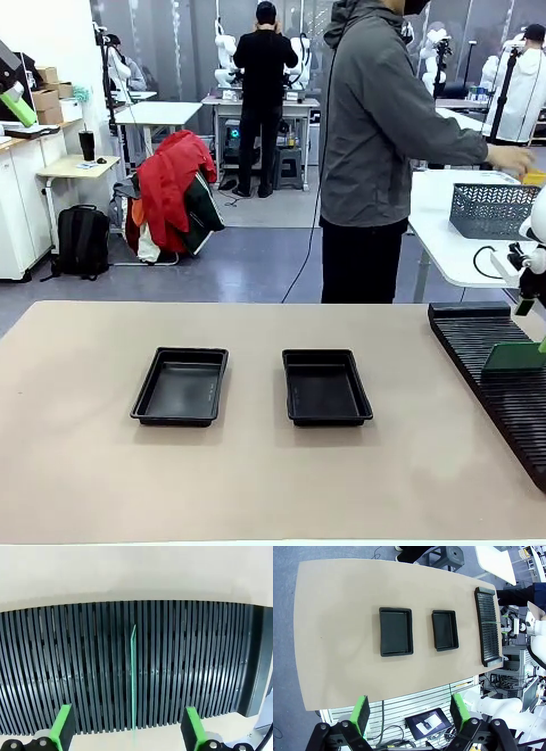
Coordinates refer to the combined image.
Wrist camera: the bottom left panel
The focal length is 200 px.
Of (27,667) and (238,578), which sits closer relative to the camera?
(27,667)

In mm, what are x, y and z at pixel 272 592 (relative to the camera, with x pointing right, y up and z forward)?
(242, 100, 286)

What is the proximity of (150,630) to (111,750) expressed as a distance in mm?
207

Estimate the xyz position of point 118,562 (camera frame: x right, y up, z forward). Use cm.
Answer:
(-2.1, 10.6, 23.1)

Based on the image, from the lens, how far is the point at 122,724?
10.53 inches

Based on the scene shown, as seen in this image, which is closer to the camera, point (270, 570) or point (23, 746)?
point (23, 746)

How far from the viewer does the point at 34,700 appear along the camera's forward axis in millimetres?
232

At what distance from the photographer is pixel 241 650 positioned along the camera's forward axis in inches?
10.76

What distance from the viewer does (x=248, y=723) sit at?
35.7 cm

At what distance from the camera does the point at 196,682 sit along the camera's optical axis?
26.9 cm

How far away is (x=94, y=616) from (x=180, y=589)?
119 mm

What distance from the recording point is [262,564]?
269 millimetres

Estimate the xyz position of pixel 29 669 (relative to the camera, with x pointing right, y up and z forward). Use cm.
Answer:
(-13.1, -2.5, 22.0)

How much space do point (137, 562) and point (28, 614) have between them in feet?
0.481

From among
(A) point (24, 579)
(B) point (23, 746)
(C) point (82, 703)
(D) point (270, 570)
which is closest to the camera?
(B) point (23, 746)

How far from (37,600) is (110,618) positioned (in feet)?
0.315

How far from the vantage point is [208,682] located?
0.274m

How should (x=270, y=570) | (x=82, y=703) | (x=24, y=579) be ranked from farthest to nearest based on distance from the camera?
1. (x=270, y=570)
2. (x=82, y=703)
3. (x=24, y=579)

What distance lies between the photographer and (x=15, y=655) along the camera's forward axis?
0.696 feet

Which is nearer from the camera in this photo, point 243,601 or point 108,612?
point 108,612

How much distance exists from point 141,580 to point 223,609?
0.382ft

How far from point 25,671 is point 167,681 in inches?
7.25

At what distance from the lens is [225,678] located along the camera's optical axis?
0.280 meters
